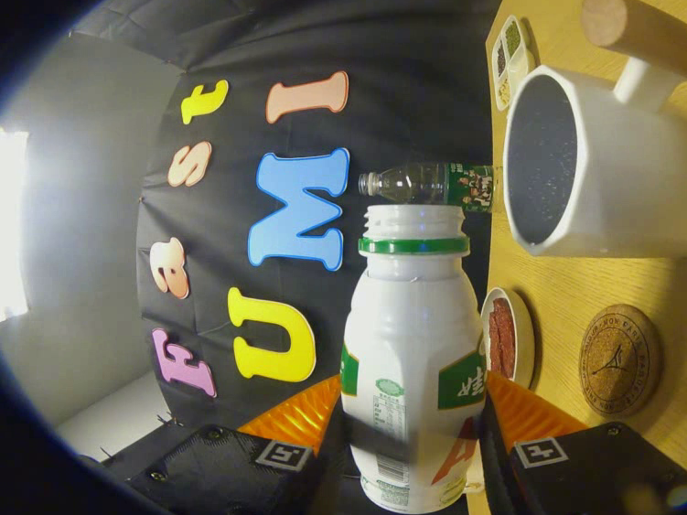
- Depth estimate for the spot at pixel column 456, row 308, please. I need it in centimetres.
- Maybe 9.3 cm.
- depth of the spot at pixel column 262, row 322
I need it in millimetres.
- The camera is 847 mm from the spot at pixel column 262, row 322.
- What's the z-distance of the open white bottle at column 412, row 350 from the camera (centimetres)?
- Its depth is about 9.0 cm.
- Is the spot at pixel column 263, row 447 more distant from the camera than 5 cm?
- yes
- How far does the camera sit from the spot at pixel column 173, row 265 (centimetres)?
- Close to 95.8 cm.
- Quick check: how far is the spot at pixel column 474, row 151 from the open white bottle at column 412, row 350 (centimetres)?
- Close to 69.4 cm.
